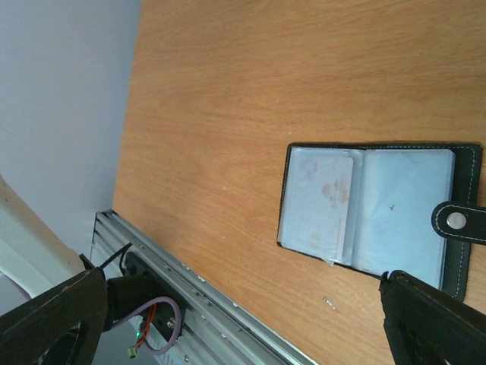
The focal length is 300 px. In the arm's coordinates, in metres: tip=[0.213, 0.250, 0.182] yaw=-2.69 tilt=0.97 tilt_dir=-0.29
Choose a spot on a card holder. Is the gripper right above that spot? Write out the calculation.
Card holder: at (385, 239)
Going straight down, the gripper lands at: (416, 252)
Gap right in the picture: about -0.021 m
Gap up in the picture: about 0.009 m
Picture right, in the arm's axes = (cos(yaw), sin(yaw)) = (cos(-2.69), sin(-2.69)) = (-0.900, -0.436)
Picture up, in the arm's axes = (-sin(yaw), cos(yaw)) = (0.436, -0.900)
Move = gap right * picture right + gap up * picture up = -0.021 * (-0.900, -0.436) + 0.009 * (0.436, -0.900) = (0.023, 0.001) m
New position = tip + move = (0.213, 0.250) + (0.023, 0.001) = (0.236, 0.251) m
Length of the move = sqrt(0.023^2 + 0.001^2) = 0.023 m
Lined up (within 0.02 m)? 0.023 >= 0.02, so no
